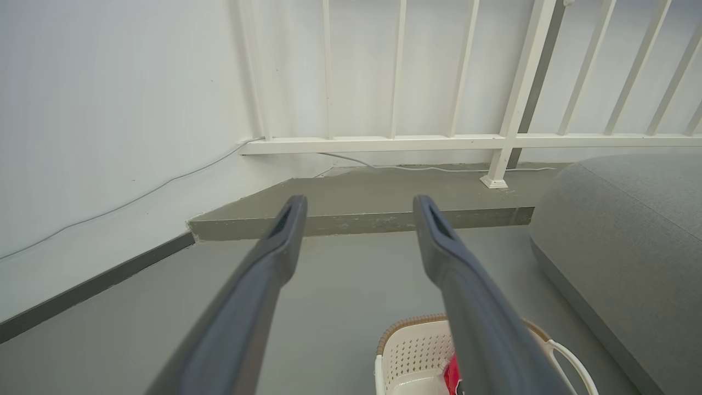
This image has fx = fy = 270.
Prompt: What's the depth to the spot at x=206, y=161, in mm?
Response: 741 mm

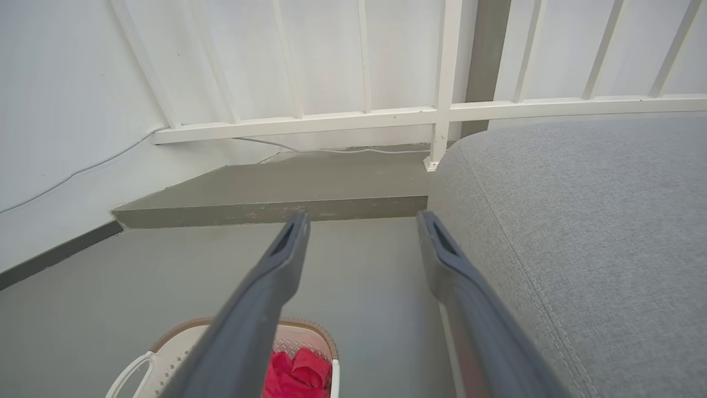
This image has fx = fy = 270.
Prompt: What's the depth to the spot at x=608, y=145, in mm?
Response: 317 mm

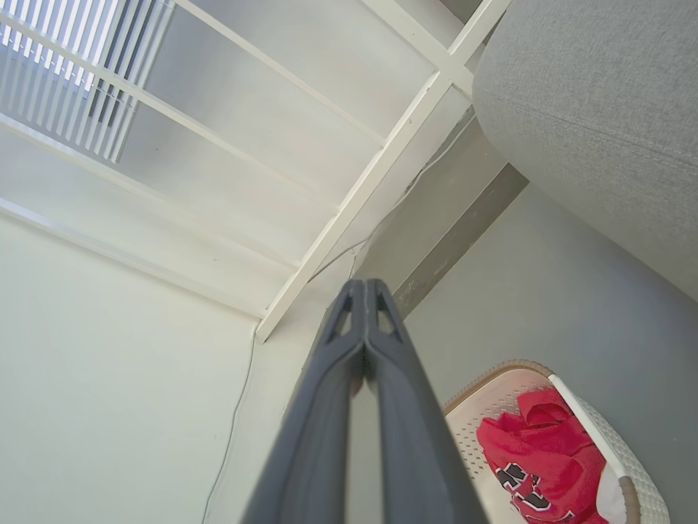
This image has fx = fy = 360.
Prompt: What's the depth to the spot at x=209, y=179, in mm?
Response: 1041 mm

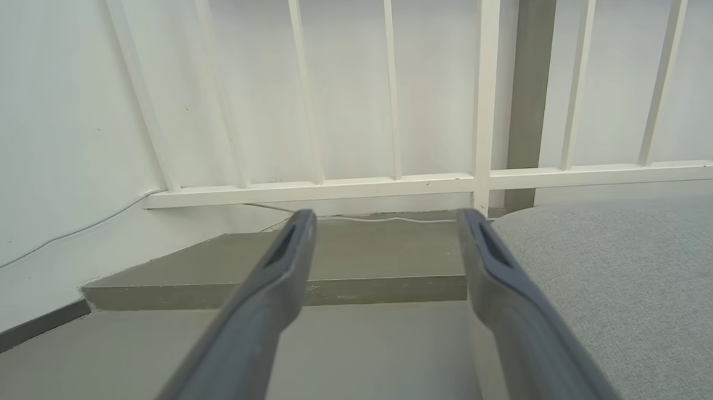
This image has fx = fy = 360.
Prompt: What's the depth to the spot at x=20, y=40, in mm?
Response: 707 mm

